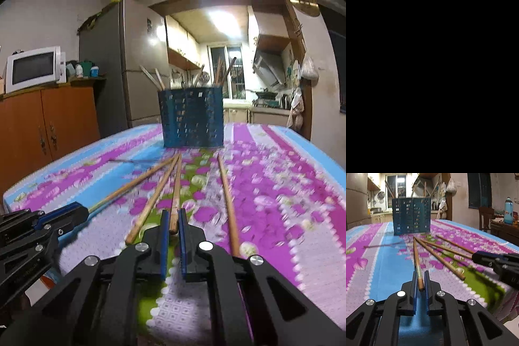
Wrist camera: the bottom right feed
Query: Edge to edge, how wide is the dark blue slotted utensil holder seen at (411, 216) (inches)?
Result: 5.6 inches
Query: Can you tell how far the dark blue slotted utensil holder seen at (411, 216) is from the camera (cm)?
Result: 35.3 centimeters
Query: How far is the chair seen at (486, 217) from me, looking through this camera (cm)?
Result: 169.3 centimeters
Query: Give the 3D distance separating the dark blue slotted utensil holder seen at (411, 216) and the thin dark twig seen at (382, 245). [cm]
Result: 15.0 centimeters
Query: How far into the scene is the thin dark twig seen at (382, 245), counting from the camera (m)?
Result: 0.278 meters
